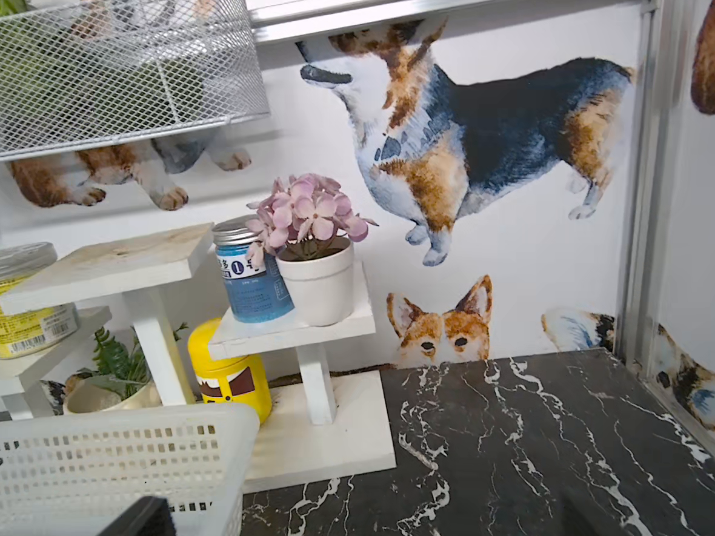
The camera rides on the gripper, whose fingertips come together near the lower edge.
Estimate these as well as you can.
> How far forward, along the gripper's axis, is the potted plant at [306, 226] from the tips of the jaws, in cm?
Around 24.8 cm to go.
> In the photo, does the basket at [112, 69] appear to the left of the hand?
yes
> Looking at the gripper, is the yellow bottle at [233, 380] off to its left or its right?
left
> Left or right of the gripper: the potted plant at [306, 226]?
I'm going with left.
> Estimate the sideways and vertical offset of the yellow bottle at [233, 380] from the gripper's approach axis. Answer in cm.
The gripper should go 14.3 cm to the left and 19.7 cm down.
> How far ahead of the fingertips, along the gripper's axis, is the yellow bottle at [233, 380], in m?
About 0.287 m along the axis.
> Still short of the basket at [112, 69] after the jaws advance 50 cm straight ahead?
no
